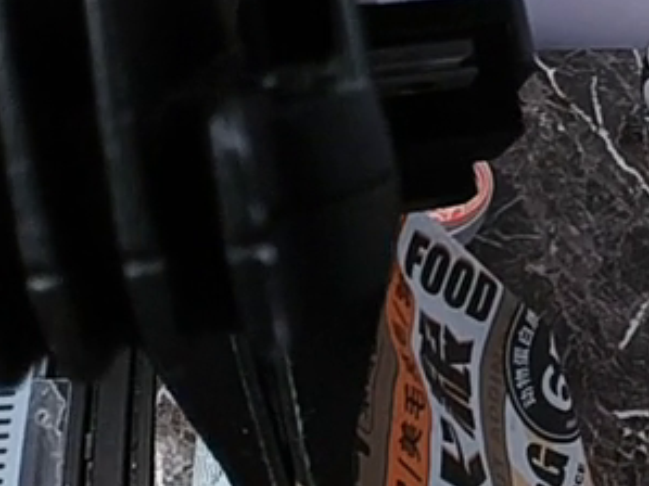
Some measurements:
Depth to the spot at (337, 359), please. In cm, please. roughly 11.7 cm
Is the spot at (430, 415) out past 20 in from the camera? no
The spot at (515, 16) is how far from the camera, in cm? roughly 11.4 cm
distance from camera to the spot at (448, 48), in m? roughly 0.116 m
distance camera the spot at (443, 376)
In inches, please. roughly 9.9 in
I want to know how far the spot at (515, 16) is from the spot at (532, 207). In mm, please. roughly 489 mm
